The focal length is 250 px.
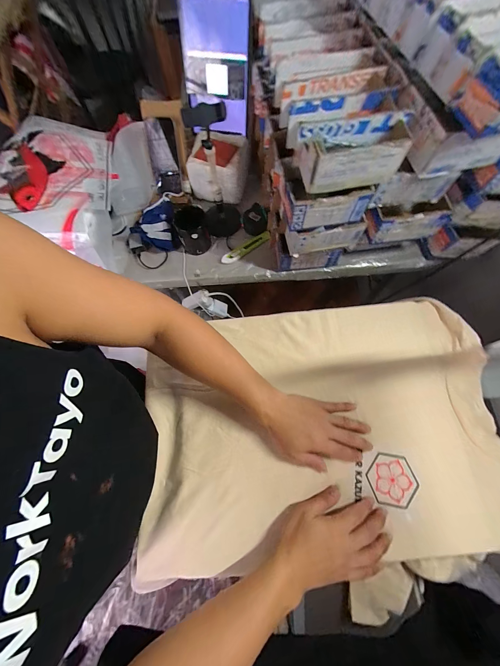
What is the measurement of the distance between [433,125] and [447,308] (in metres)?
0.315

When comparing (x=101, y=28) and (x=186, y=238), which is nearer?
(x=186, y=238)

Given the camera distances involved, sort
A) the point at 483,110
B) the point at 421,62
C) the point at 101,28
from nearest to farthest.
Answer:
the point at 483,110, the point at 421,62, the point at 101,28

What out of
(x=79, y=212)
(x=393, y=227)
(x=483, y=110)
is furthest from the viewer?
(x=79, y=212)

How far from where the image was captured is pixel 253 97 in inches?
25.84

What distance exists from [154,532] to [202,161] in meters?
0.821

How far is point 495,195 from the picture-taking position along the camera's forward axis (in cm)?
52.5

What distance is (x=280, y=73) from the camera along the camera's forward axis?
1.594ft

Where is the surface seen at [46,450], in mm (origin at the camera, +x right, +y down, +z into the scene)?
(-159, 92, 197)

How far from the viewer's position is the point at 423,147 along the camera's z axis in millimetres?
433

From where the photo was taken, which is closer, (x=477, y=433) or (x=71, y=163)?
(x=477, y=433)

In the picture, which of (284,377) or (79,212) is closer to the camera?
(284,377)

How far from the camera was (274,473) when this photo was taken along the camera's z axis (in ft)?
1.323

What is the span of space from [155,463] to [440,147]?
27.85 inches

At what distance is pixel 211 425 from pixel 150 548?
0.647 feet

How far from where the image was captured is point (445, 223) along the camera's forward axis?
0.561m

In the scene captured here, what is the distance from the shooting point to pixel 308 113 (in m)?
0.429

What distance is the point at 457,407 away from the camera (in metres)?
0.430

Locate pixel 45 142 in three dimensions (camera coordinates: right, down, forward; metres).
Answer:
(-0.563, -0.525, 0.696)

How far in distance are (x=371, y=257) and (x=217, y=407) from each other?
572 millimetres

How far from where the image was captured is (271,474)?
1.324 feet

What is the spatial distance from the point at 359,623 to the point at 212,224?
88.2cm

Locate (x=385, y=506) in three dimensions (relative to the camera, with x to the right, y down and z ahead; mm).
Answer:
(207, 265, 386)
